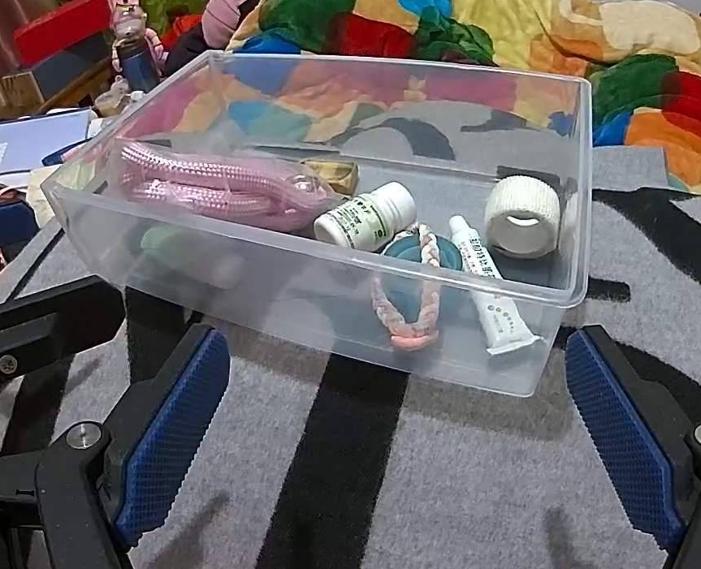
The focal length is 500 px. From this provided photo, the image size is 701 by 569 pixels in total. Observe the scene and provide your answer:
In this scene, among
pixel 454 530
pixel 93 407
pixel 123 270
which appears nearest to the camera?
pixel 454 530

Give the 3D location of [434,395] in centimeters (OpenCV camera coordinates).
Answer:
(3.5, 4.8, 20.9)

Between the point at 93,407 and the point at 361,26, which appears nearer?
the point at 93,407

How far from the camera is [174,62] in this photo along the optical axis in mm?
1019

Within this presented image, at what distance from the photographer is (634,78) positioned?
0.58 m

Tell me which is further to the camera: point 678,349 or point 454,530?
point 678,349

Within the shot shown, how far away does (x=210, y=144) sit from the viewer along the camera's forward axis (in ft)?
1.11

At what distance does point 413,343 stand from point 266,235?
0.230 feet

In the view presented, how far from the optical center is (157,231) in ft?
0.69

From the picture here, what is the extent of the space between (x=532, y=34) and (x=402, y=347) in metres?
0.72

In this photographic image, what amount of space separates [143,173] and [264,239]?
7.0 cm

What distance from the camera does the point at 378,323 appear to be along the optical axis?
0.20 m

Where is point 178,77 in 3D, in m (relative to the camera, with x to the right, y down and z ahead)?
(-0.115, -0.131, 0.294)

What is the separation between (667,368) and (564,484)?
74mm

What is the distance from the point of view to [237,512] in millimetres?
184

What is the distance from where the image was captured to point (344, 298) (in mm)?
189

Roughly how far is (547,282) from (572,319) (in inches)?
0.97

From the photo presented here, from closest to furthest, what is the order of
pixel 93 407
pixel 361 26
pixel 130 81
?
pixel 93 407, pixel 361 26, pixel 130 81

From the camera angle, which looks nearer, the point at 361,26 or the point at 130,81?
the point at 361,26

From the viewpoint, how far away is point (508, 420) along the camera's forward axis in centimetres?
19.5

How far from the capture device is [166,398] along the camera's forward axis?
0.297 feet

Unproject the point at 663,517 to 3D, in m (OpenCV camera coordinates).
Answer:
(0.047, 0.039, 0.062)

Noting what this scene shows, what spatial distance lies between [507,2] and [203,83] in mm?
631
